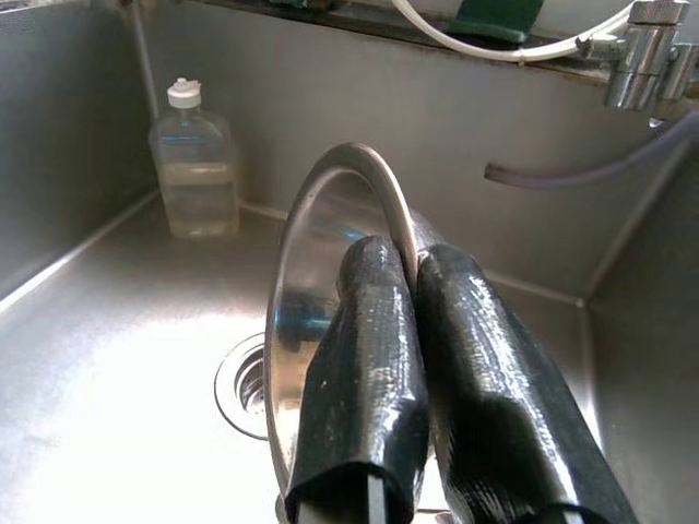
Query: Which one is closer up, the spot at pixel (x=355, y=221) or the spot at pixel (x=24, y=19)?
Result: spot at pixel (x=355, y=221)
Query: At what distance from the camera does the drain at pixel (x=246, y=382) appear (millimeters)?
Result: 371
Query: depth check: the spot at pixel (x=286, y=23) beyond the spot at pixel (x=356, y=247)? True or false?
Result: true
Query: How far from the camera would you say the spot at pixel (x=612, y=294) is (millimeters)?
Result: 396
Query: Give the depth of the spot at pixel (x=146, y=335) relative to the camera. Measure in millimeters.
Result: 390
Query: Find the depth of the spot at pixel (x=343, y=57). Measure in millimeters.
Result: 399
